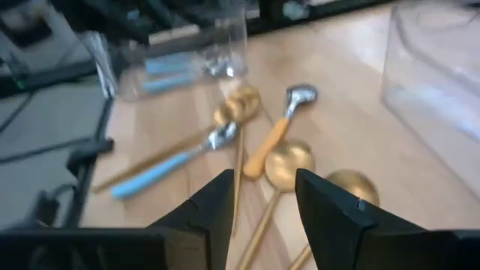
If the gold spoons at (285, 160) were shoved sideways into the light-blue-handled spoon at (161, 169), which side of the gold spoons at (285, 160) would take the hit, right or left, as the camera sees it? left
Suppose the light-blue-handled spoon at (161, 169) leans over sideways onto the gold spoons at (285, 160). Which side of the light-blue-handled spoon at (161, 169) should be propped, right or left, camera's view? right
